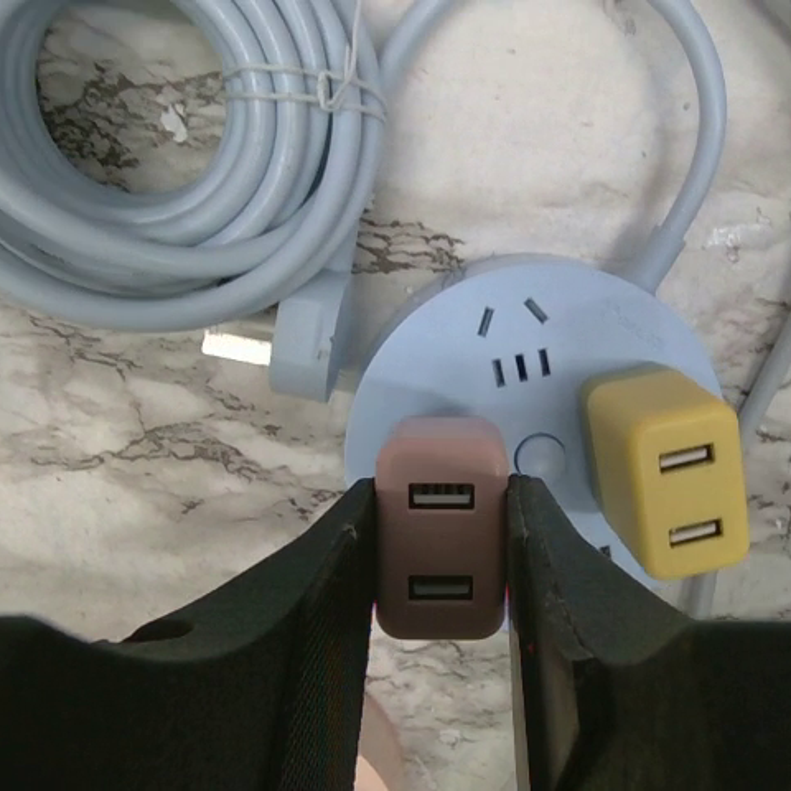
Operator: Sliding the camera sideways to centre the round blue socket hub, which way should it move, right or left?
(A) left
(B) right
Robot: B
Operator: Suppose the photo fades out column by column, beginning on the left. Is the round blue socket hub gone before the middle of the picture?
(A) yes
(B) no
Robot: B
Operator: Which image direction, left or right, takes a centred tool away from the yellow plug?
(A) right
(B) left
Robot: B
